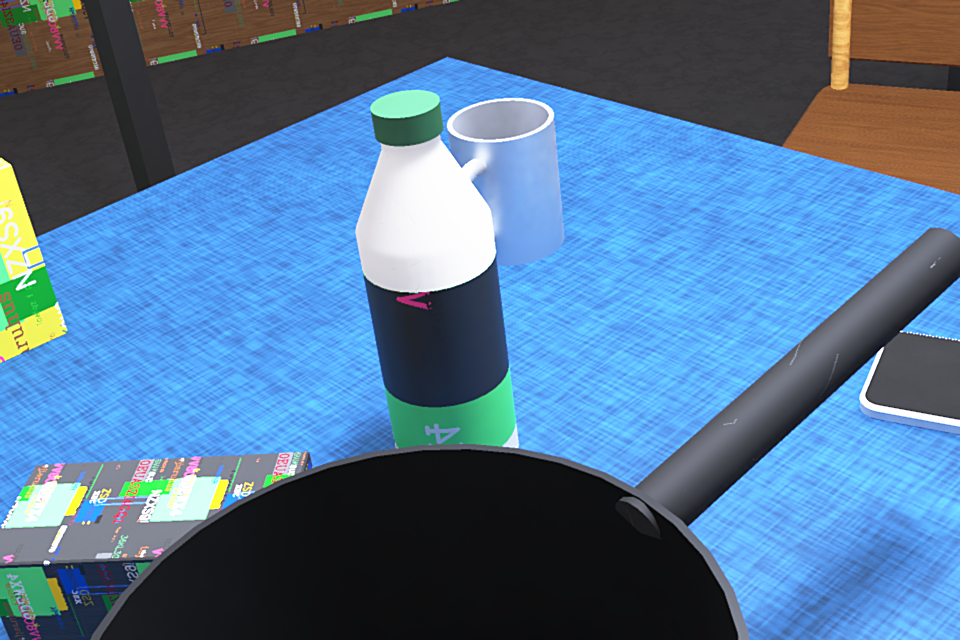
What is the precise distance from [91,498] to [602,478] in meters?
0.222

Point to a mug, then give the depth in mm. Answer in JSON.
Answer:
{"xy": [513, 174], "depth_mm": 755}

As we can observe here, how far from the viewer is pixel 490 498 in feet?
1.496

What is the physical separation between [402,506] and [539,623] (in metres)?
0.073

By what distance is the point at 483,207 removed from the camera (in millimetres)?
560

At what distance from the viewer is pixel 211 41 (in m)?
3.980

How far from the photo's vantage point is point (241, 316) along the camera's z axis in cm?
77.3

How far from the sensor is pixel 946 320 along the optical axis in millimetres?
683

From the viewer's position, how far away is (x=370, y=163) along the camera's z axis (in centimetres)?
94.4

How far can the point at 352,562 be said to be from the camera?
0.469m

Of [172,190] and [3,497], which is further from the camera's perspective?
[172,190]

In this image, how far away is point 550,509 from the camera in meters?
0.448

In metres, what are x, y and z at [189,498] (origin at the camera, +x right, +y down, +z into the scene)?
(-0.118, 0.072, 0.509)

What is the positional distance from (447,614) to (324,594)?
51 millimetres

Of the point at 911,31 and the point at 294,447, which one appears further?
the point at 911,31

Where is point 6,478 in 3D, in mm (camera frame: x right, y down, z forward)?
(-248, 83, 658)

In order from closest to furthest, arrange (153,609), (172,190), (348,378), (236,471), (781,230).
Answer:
1. (153,609)
2. (236,471)
3. (348,378)
4. (781,230)
5. (172,190)

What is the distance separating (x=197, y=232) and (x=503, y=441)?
0.361 m
